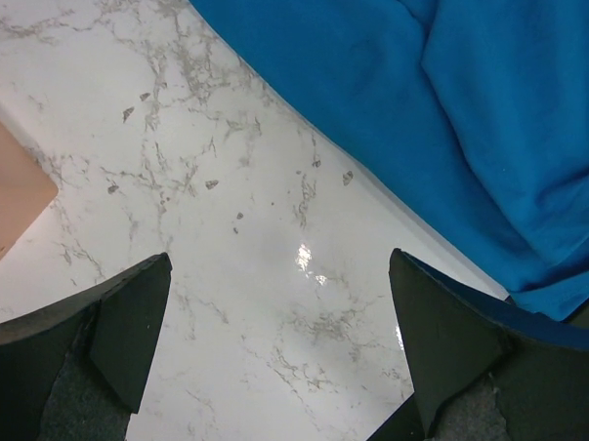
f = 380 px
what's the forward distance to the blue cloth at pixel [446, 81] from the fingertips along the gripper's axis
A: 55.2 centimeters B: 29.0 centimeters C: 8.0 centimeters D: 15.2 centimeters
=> D
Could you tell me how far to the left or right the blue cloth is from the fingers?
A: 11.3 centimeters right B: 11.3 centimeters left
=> A
